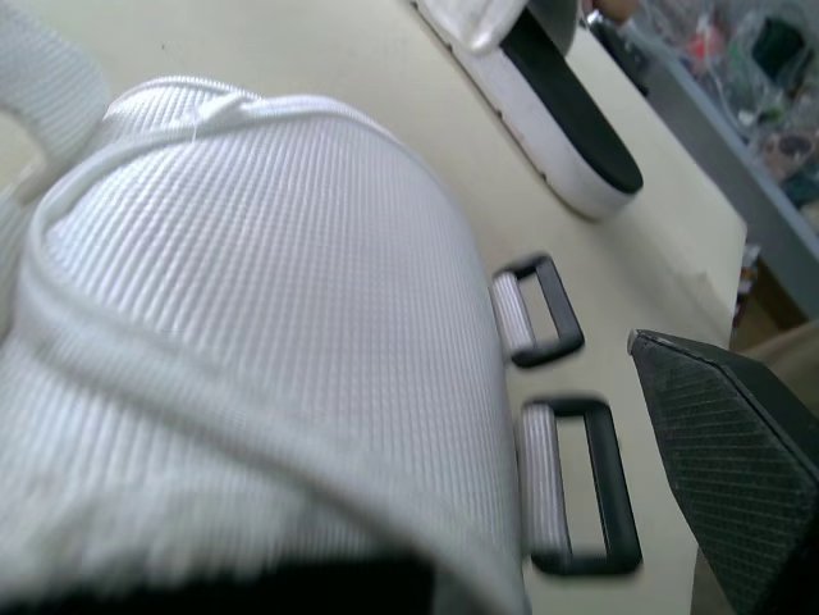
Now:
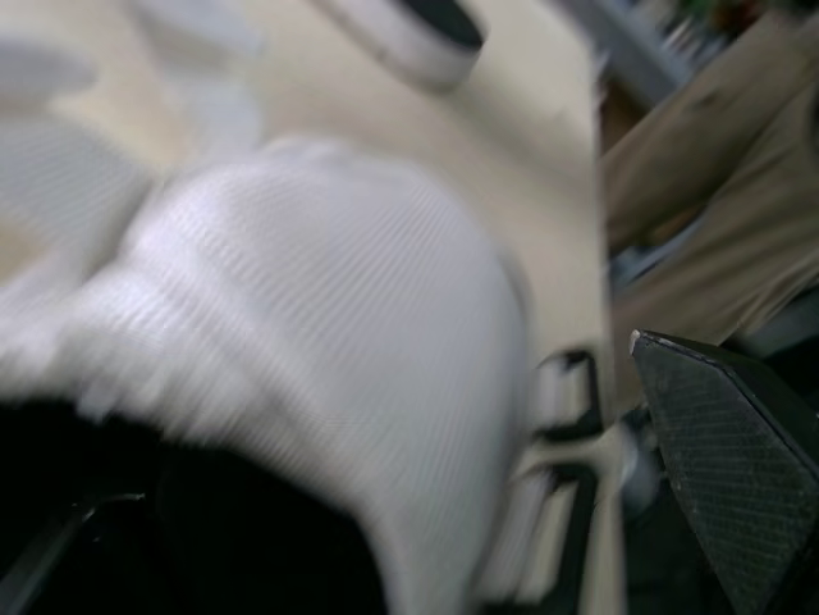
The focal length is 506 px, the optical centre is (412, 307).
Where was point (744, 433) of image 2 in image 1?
on the gripper
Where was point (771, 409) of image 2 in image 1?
on the gripper
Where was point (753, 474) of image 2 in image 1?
on the gripper
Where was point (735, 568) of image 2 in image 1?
on the gripper
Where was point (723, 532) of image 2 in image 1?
on the gripper
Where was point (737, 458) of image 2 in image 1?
on the gripper
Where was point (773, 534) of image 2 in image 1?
on the gripper
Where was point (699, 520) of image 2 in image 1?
on the gripper
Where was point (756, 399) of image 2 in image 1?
on the gripper
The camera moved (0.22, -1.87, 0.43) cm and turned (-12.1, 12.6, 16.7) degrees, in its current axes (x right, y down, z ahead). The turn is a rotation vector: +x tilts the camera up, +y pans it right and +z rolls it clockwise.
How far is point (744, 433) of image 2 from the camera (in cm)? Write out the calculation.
Match in image 1: it moves with the camera, so can't triangulate
Estimated depth: about 6.8 cm
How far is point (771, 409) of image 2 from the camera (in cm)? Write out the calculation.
Match in image 1: it moves with the camera, so can't triangulate
Estimated depth: about 6.4 cm
